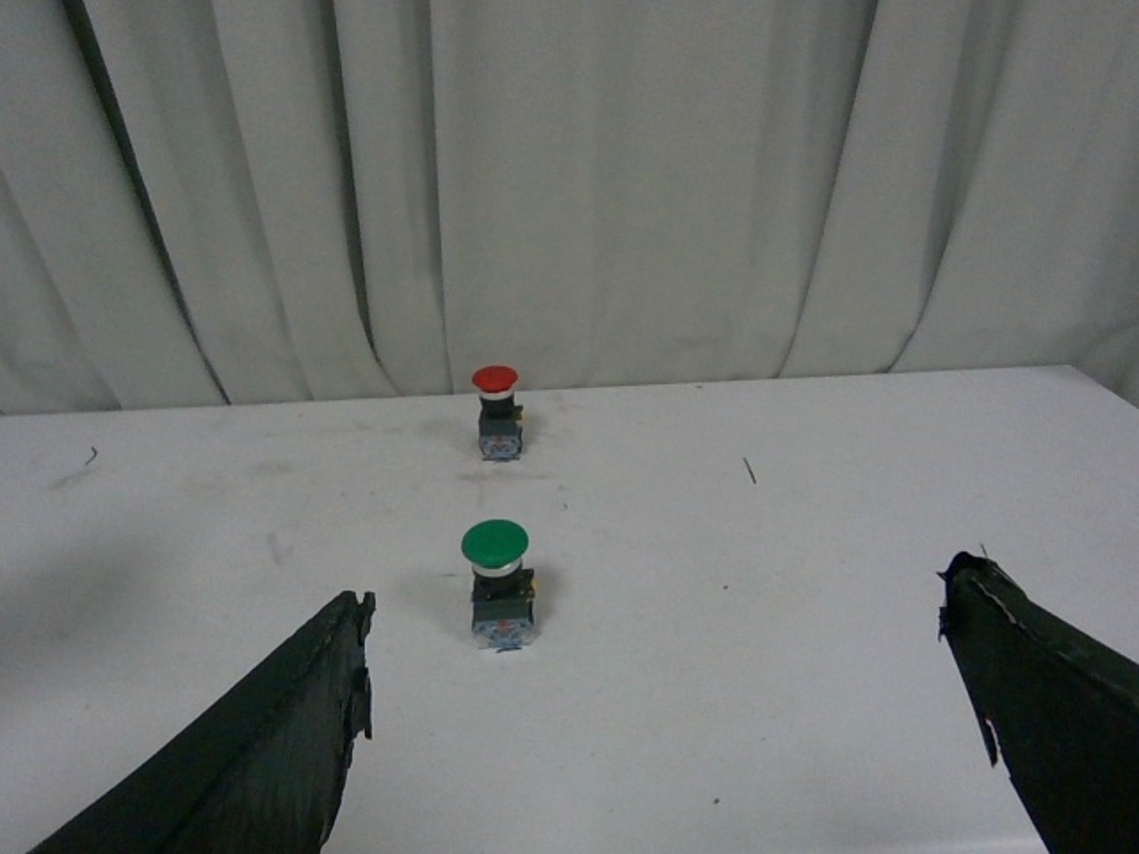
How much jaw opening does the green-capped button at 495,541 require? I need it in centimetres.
About 3.8 centimetres.
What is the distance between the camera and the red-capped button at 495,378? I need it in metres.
Somewhere near 0.587 metres.
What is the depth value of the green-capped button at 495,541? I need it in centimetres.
Roughly 40.6 centimetres.
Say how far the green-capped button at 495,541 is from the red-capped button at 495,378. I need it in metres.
Roughly 0.212 metres in a straight line.
